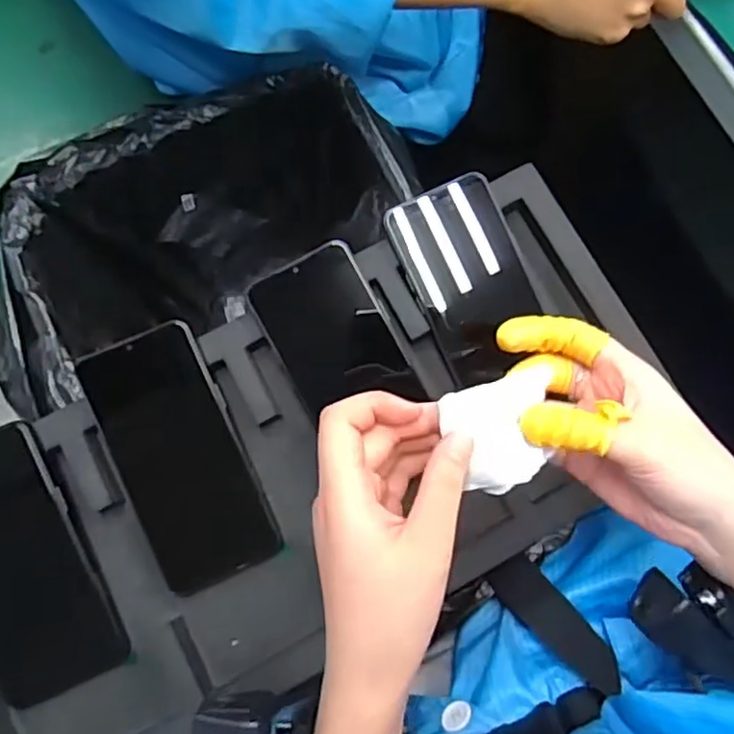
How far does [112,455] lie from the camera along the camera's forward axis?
447 mm

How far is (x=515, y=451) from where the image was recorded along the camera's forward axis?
315 mm

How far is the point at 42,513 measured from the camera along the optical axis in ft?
1.461

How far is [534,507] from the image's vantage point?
0.428m

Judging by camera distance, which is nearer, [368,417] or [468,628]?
[368,417]

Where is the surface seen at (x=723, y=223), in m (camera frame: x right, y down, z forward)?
(0.614, -0.247, 1.063)

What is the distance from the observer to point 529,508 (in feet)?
1.402

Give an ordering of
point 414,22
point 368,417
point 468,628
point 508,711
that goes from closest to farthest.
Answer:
point 368,417, point 508,711, point 468,628, point 414,22

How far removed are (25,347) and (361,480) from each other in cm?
36.2

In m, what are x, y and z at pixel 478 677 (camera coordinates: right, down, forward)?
(0.078, 0.206, 0.450)

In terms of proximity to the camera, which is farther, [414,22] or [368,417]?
[414,22]

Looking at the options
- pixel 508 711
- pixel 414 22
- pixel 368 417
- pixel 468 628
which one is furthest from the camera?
pixel 414 22

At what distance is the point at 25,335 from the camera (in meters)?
0.533

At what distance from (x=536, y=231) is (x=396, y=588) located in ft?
0.912

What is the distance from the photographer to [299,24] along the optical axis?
41.5cm

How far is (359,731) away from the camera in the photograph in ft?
0.924

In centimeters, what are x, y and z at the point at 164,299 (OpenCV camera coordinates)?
(-20.7, -7.4, 71.5)

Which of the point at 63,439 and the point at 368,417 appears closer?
the point at 368,417

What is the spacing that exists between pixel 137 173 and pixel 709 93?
45.1 cm

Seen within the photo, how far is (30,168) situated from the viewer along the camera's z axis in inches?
21.44

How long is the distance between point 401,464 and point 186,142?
14.97 inches

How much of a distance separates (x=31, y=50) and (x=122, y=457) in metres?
0.459

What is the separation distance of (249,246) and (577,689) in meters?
0.556
